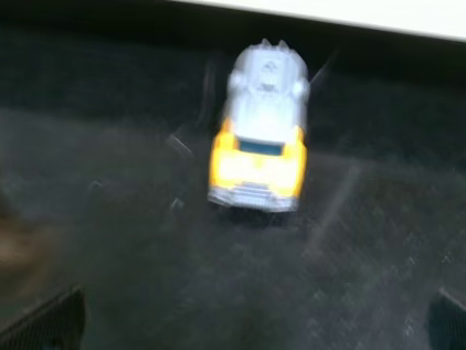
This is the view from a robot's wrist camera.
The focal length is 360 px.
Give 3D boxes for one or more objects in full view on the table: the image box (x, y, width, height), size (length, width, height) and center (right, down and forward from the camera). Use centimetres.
1. yellow toy vehicle: [208, 41, 101, 171]; [9.8, 6.0, 7.5]; [1.9, -2.5, 25.3] cm

